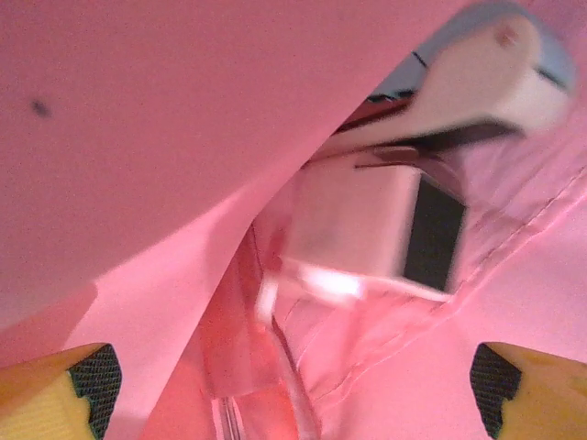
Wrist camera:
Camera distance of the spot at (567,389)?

67 millimeters

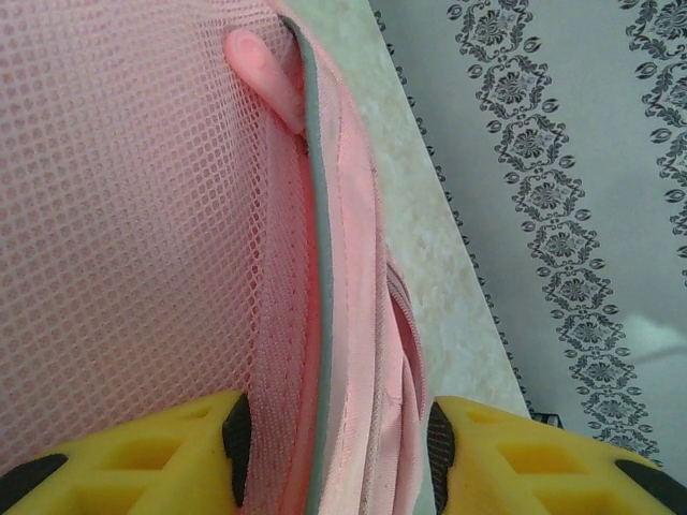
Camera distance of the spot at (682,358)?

459 millimeters

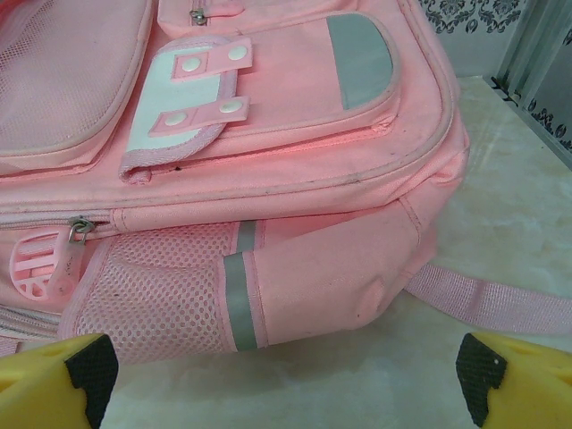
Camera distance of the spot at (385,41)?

215 millimeters

